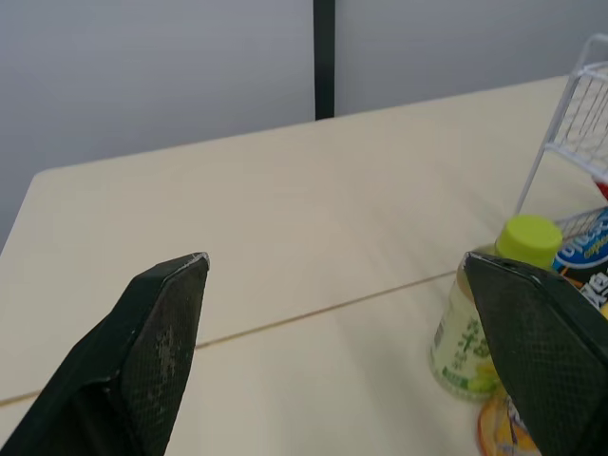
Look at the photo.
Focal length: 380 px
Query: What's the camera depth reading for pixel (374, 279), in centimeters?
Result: Maybe 38.2 cm.
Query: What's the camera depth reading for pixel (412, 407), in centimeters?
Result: Maybe 28.7 cm.
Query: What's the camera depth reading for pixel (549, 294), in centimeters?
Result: Maybe 7.0 cm.
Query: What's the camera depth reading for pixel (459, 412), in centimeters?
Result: Maybe 28.2 cm.
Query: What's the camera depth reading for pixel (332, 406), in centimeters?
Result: Maybe 29.0 cm.
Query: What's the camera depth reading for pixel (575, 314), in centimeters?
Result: Maybe 6.5 cm.
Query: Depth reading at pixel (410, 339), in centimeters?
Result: I'd estimate 32.9 cm.
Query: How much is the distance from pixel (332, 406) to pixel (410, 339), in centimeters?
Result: About 9.1 cm.
